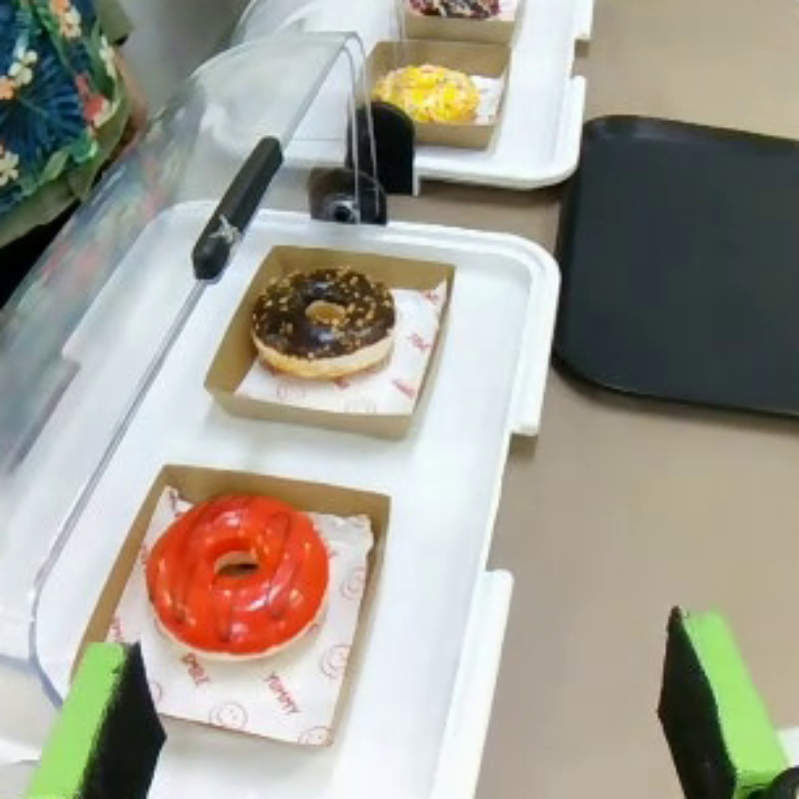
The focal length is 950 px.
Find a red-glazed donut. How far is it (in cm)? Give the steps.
Location: (238, 570)
Opposite edges: (147, 577), (327, 577)
Size in pixels = 327 − 147 = 180 px
Actual size ≈ 9.0 cm
Distance = focal length × actual size ÷ size in pixels = 950 × 9.0 ÷ 180 = 47.5 cm
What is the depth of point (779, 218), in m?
0.70
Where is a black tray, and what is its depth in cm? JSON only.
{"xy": [727, 270], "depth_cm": 65.7}
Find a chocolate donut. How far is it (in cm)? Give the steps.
Location: (325, 322)
Opposite edges: (251, 332), (394, 316)
Size in pixels = √((394 − 251)² + (332 − 316)²) = 144 px
Actual size ≈ 9.1 cm
Distance = focal length × actual size ÷ size in pixels = 950 × 9.1 ÷ 144 = 60.0 cm
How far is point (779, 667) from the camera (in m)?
0.44
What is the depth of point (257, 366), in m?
0.59
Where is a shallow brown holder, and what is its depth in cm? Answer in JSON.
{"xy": [400, 272], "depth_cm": 64.4}
